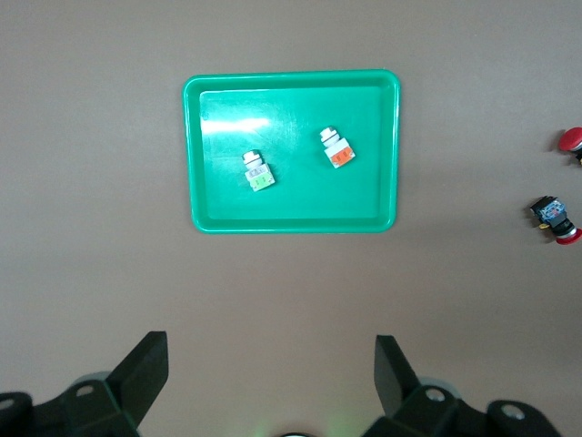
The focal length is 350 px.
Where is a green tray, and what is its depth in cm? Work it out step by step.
Location: (274, 114)
Endpoints: (187, 155), (397, 150)
Size in the image = √((397 - 187)² + (155 - 150)²) = 210 px
Real size ≈ 33.7 cm
Depth = focal length · real size / size in the image = 350 · 33.7 / 210 = 56.2 cm
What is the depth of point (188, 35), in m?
0.551
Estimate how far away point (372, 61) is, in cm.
54.8
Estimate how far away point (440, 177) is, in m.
0.583
